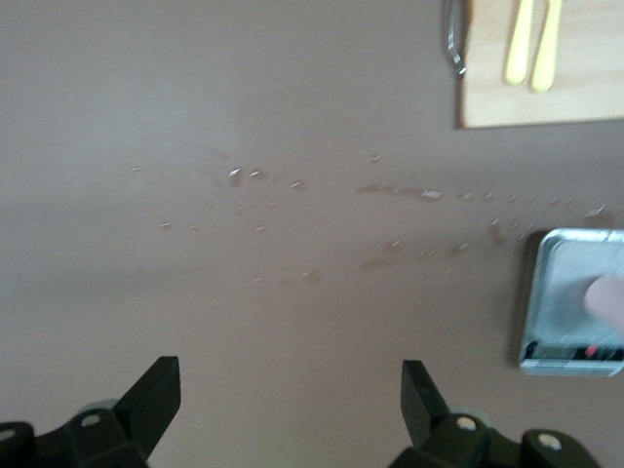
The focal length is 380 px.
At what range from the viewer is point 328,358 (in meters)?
0.541

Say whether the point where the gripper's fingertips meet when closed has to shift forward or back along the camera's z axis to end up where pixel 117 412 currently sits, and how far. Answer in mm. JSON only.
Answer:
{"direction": "back", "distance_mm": 48}

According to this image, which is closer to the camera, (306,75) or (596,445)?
(306,75)

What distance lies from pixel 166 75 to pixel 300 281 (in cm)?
30.5

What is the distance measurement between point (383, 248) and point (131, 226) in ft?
1.094

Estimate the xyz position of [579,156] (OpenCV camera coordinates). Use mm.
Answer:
(333, -103, 471)

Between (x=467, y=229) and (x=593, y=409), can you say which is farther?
(x=593, y=409)

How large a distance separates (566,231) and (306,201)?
329mm

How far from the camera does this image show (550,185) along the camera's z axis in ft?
1.574

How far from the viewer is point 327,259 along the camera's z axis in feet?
1.657

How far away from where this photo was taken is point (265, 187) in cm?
48.1

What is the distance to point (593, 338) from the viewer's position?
489 millimetres

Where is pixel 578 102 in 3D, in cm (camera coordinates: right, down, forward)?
(31.0, -15.9, 44.1)

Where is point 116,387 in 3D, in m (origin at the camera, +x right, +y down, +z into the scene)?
(-0.293, 0.221, 0.553)

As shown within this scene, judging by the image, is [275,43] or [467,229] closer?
[275,43]

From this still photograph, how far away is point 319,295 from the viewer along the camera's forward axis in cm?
51.7

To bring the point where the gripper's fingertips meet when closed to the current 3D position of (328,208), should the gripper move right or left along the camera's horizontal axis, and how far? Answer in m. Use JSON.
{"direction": "right", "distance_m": 0.027}

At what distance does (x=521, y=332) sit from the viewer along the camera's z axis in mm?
529

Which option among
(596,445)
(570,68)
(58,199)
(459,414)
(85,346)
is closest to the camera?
(459,414)

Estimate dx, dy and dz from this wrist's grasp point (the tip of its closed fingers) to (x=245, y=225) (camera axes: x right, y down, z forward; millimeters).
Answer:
(-81, -78, 330)

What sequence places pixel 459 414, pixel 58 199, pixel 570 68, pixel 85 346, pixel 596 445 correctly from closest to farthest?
pixel 459 414
pixel 570 68
pixel 58 199
pixel 85 346
pixel 596 445

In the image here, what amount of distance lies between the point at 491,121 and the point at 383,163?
0.135m

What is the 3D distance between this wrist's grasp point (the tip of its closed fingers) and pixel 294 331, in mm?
372

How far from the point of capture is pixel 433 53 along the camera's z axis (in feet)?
1.451

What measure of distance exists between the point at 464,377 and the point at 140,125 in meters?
0.558

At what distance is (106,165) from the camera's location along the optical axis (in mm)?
475

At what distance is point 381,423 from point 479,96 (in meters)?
0.473
